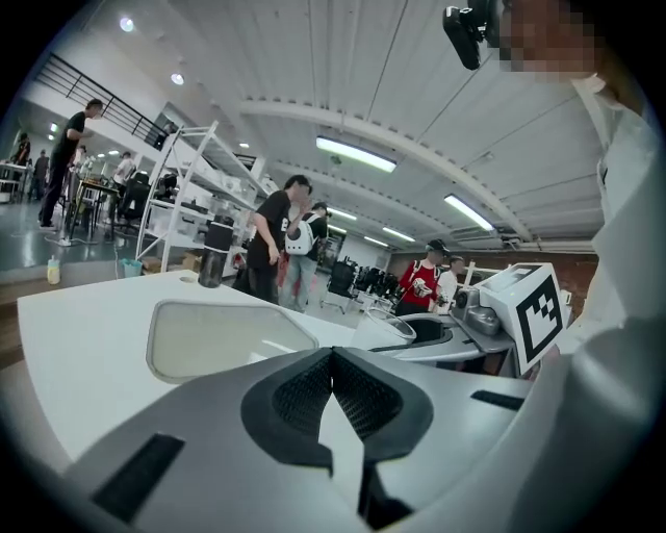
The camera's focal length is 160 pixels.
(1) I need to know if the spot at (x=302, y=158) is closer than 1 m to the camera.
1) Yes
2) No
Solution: 2
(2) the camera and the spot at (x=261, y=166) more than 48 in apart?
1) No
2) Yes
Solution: 2
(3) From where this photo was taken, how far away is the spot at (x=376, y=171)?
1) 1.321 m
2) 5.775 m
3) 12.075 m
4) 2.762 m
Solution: 4
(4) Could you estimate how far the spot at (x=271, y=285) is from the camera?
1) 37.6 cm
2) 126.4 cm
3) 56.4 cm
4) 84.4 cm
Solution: 2
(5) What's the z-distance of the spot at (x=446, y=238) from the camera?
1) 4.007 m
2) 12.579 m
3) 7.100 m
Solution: 1
